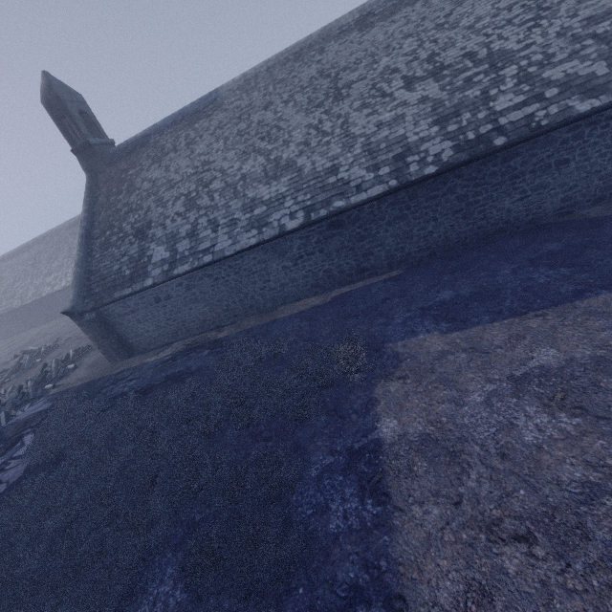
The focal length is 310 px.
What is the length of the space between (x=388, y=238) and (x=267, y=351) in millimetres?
5826

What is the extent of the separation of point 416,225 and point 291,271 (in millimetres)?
4842

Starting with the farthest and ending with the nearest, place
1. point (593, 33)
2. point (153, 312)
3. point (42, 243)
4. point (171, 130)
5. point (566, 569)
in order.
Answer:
point (42, 243) > point (171, 130) > point (153, 312) > point (593, 33) > point (566, 569)

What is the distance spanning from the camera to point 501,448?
476 cm

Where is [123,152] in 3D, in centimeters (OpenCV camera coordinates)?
(-964, -812, 1619)

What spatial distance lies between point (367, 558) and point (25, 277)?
157 feet

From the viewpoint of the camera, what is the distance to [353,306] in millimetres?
10438

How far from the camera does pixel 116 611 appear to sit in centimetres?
481

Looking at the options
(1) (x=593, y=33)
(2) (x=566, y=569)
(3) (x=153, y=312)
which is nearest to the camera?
(2) (x=566, y=569)

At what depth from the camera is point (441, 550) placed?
400 cm

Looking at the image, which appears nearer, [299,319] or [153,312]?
[299,319]

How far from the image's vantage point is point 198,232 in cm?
1265

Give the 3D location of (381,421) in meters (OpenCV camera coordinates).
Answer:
(1.49, 2.29, 6.07)

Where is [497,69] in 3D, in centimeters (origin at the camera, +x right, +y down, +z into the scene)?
(615, -759, 981)

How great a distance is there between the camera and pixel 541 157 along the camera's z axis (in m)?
9.24

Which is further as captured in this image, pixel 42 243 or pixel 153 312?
pixel 42 243

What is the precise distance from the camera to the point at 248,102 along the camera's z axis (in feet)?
45.3

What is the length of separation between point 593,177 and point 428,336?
7572 millimetres

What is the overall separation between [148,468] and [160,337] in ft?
27.1

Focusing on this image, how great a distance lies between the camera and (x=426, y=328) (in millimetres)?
7922

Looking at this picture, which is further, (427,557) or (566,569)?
(427,557)

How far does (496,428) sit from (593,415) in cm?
133

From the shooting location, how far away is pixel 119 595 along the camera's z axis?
4.84 meters
